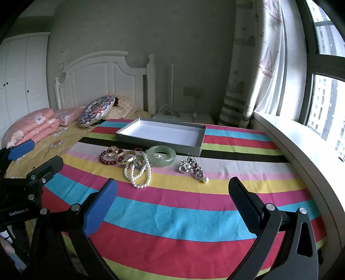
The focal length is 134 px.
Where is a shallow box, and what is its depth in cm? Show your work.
Position in the image: (160, 135)
Edges: (122, 128), (202, 141)
Size in pixels = √((202 − 122)² + (141 − 128)²) = 81 px
Actual size ≈ 29.3 cm
Depth = focal length × actual size ÷ size in pixels = 134 × 29.3 ÷ 81 = 48.5 cm
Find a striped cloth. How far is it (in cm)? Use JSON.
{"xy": [172, 215], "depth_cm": 21.6}
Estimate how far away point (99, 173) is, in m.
0.303
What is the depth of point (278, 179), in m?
0.277
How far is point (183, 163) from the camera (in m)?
0.336
